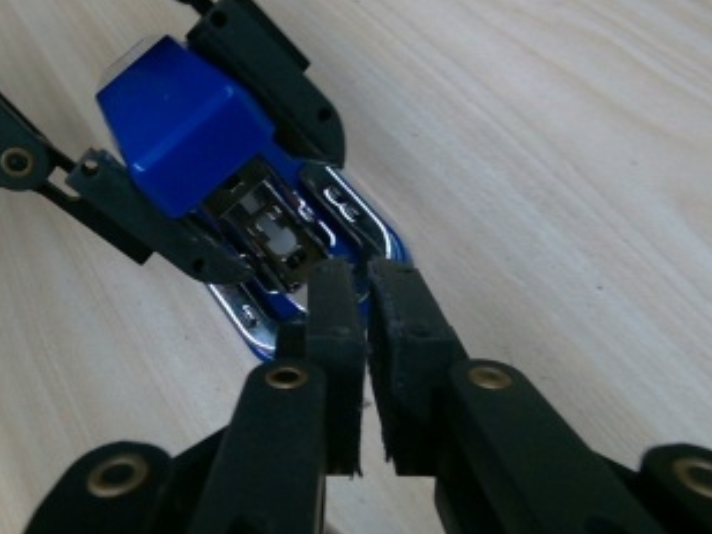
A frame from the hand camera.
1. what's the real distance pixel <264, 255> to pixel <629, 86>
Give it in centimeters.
About 12.9 cm, straight-line.
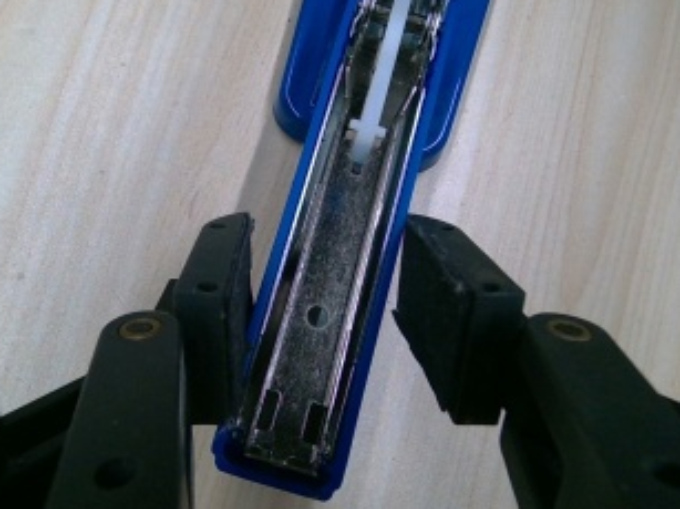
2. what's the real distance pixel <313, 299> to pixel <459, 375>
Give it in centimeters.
About 3.0 cm, straight-line.
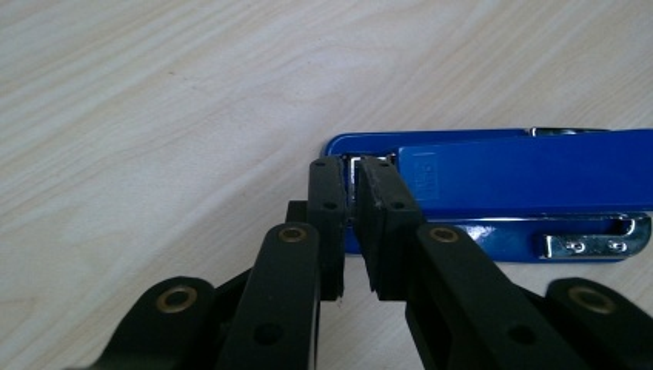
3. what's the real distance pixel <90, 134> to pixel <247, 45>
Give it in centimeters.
About 7.7 cm, straight-line.
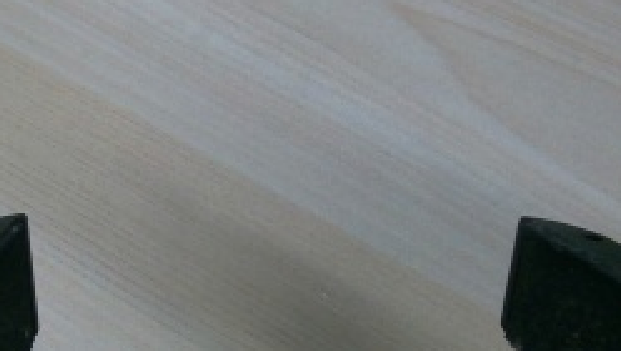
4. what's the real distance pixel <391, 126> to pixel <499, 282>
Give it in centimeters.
About 5.3 cm, straight-line.
